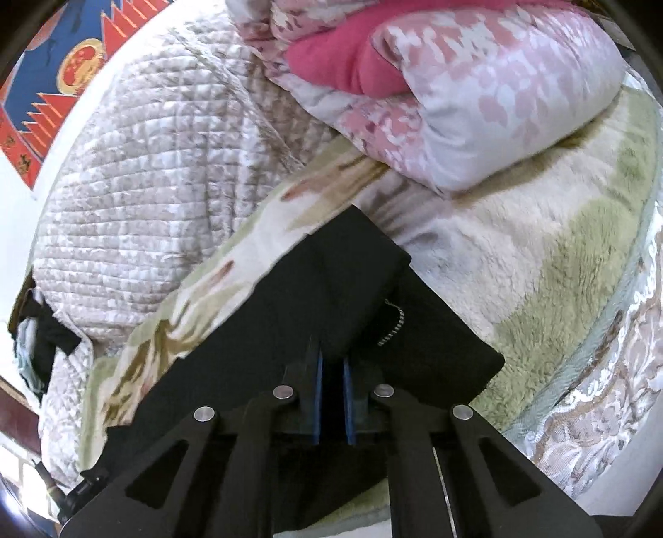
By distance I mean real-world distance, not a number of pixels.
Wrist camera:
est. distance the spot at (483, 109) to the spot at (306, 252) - 16.6 centimeters
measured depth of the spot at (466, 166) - 15.1 centimeters
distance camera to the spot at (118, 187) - 38.3 centimeters
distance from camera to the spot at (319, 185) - 34.0 centimeters
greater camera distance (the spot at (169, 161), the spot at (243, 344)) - the spot at (169, 161)
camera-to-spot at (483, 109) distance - 10.5 centimeters
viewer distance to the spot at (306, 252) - 20.3 centimeters
